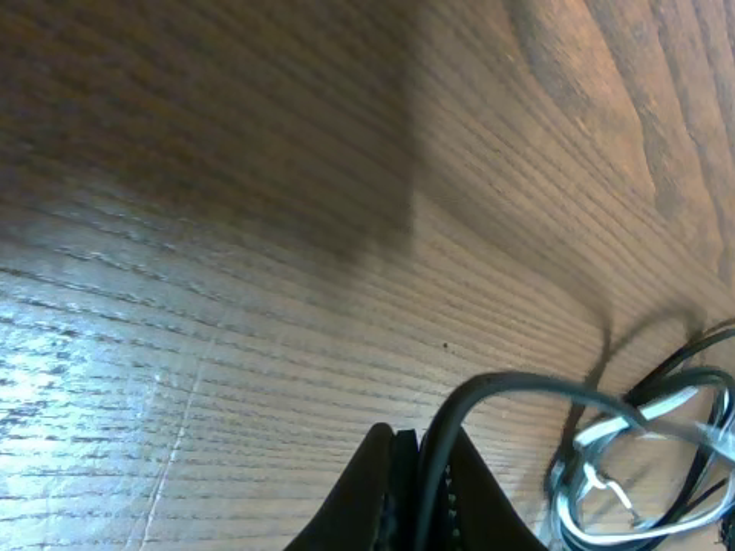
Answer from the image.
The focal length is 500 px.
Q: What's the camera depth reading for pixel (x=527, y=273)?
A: Approx. 149 millimeters
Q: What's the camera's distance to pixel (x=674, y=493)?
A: Approx. 371 millimeters
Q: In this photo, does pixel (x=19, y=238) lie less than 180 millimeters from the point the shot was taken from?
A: Yes
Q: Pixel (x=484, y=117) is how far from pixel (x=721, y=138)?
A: Approx. 114 millimeters
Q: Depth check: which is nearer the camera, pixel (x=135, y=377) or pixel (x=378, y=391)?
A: Pixel (x=135, y=377)
